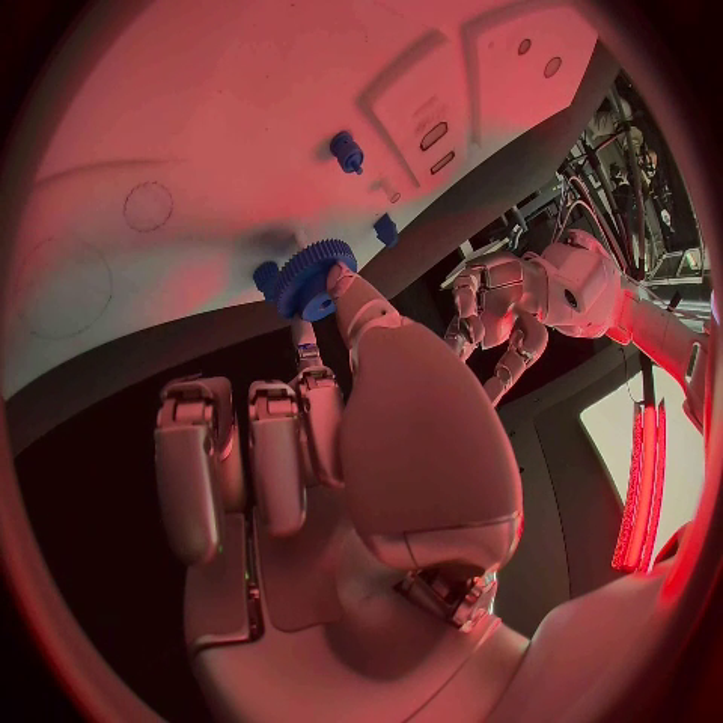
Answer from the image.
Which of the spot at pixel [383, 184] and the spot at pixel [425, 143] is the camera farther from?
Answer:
The spot at pixel [383, 184]
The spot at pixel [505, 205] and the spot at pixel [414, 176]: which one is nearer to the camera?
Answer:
The spot at pixel [414, 176]
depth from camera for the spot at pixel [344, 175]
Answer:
4.5 inches
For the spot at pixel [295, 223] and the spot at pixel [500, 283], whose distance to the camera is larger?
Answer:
The spot at pixel [500, 283]
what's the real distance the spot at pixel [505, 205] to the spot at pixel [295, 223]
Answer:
20.4 inches
